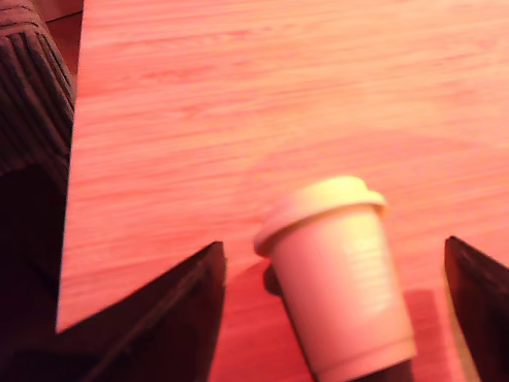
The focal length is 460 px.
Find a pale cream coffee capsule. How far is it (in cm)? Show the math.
Location: (337, 296)
Opposite edges: (306, 187), (372, 371)
Apparent span = √((372 − 306)² + (371 − 187)²) = 195 px
Actual span ≈ 4.3 cm
Depth = focal length × actual span / apparent span = 460 × 4.3 / 195 = 10.1 cm
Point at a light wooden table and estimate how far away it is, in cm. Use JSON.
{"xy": [393, 54], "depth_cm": 19.8}
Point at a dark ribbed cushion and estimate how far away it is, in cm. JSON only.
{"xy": [17, 95], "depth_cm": 42.2}
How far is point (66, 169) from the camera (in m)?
0.515
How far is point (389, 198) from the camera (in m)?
0.154
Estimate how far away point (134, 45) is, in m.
0.193
